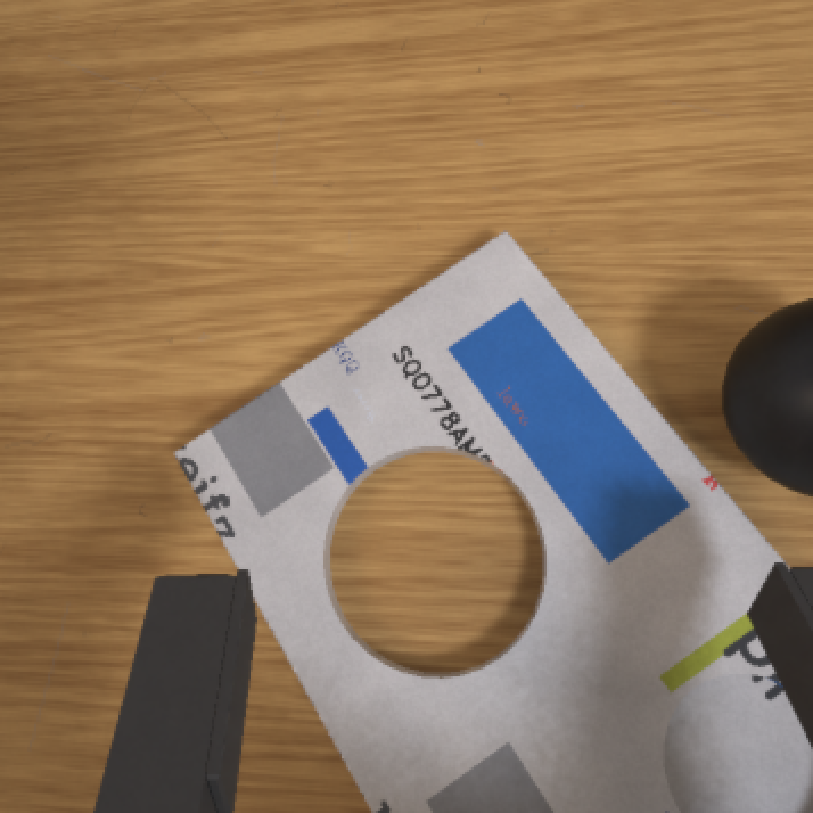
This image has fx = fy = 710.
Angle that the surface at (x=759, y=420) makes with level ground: 69 degrees
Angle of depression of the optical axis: 76 degrees
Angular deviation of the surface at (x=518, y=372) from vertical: 90 degrees
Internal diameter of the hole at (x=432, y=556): 5.1 cm
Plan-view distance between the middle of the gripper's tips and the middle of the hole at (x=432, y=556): 1.6 cm
